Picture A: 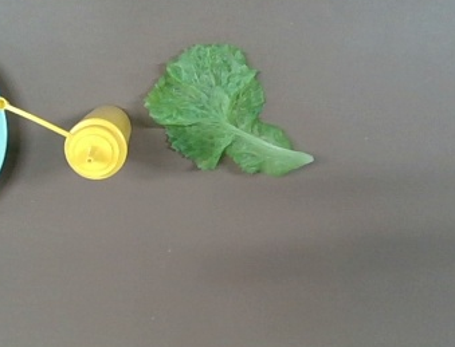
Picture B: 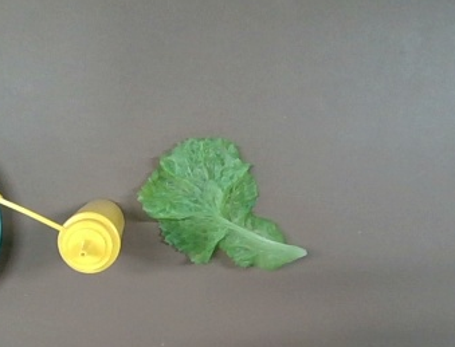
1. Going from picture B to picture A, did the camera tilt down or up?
Down
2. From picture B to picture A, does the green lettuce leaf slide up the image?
Yes
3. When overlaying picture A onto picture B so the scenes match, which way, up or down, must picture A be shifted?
Down
